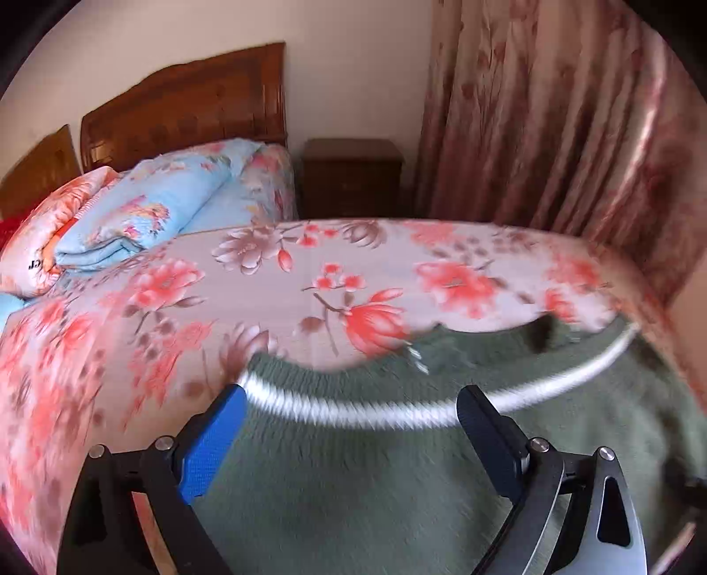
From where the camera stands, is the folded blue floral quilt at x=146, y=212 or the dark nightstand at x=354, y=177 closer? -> The folded blue floral quilt.
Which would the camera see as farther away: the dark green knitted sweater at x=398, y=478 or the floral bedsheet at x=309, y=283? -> The floral bedsheet.
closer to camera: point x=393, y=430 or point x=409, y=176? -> Point x=393, y=430.
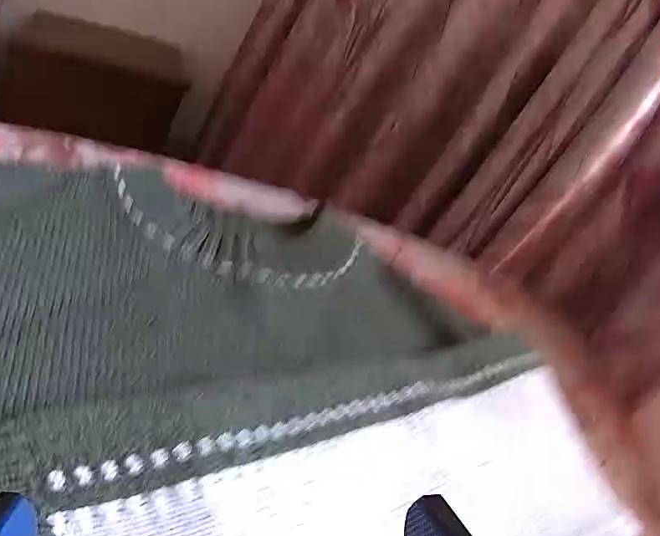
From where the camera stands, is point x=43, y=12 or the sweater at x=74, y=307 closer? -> The sweater at x=74, y=307.
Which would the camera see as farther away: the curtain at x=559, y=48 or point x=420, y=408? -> The curtain at x=559, y=48.
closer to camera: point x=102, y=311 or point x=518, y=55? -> Point x=102, y=311.
